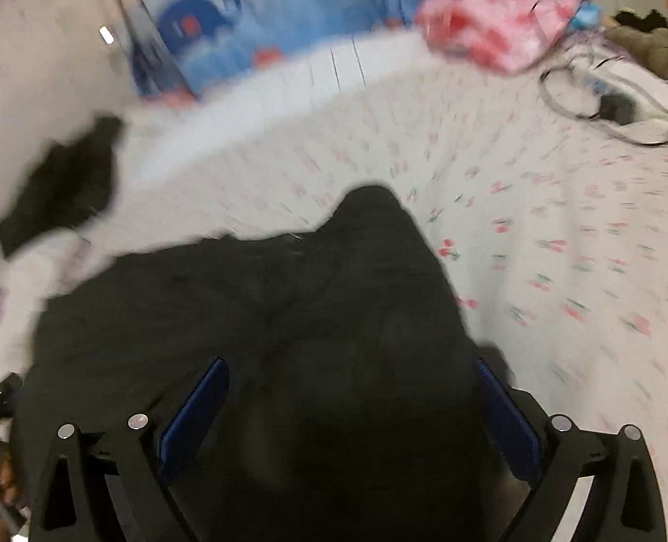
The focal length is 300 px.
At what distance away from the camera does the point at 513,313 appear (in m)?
0.14

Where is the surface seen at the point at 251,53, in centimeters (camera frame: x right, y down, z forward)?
(-26.0, -66.7, 71.2)

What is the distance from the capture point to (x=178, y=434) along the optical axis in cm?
6.9

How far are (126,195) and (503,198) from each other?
2.558ft

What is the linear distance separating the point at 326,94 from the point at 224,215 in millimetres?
336

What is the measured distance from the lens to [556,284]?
0.14 metres

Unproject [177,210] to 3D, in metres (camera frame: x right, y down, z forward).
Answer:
(-0.235, -0.091, 0.398)

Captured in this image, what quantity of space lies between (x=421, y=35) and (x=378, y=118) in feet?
1.29

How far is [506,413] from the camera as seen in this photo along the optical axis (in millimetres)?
75

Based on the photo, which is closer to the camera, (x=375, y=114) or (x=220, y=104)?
(x=375, y=114)

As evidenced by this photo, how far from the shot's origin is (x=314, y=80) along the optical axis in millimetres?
532

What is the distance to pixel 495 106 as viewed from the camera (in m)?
0.29

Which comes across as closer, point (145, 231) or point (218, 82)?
point (145, 231)

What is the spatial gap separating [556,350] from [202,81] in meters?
1.05

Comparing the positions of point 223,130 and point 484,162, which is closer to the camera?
point 484,162

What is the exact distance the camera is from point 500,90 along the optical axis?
31.9 cm

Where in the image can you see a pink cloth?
(493, 21)

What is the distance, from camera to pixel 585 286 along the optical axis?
0.417 feet
